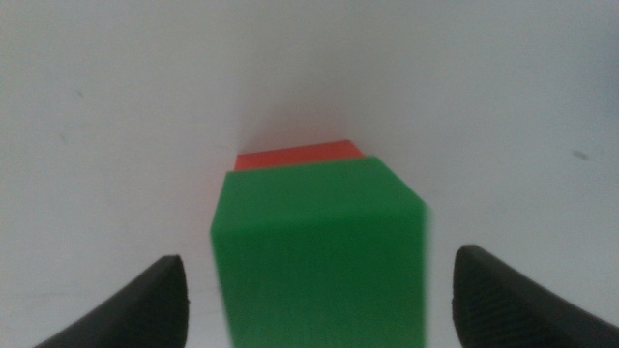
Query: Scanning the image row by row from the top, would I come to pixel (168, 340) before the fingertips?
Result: no
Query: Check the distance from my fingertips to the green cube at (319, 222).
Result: 18 mm
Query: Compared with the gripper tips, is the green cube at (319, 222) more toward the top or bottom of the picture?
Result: top
